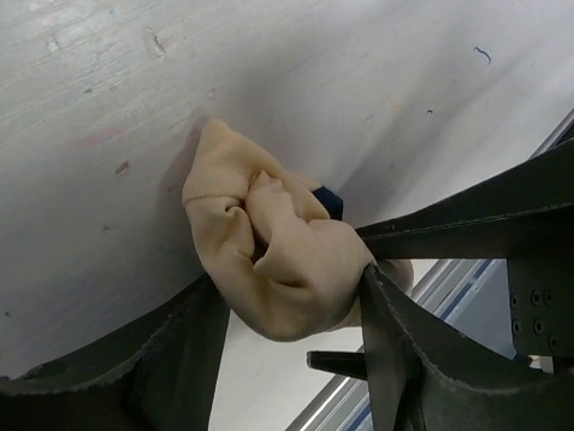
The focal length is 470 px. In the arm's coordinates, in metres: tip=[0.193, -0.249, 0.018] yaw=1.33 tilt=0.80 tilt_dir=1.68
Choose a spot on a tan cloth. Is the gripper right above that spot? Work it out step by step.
Tan cloth: pixel (285, 266)
Going straight down, the gripper lands at: (293, 270)
Error right in the image ≈ -0.017 m
Error up in the image ≈ 0.024 m
Image right, in the arm's axes = (cos(yaw), sin(yaw)) = (cos(1.33), sin(1.33)) = (0.238, 0.971)
Image up, in the arm's axes = (-sin(yaw), cos(yaw)) = (-0.971, 0.238)
Move = error right × image right + error up × image up = -0.017 × (0.238, 0.971) + 0.024 × (-0.971, 0.238) = (-0.027, -0.011) m
Goal = tip + move = (0.193, -0.249) + (-0.027, -0.011) = (0.166, -0.260) m
Length of the move = √((-0.027)² + (-0.011)²) = 0.029 m
Lined up (within 0.02 m)? 0.029 ≥ 0.02, so no
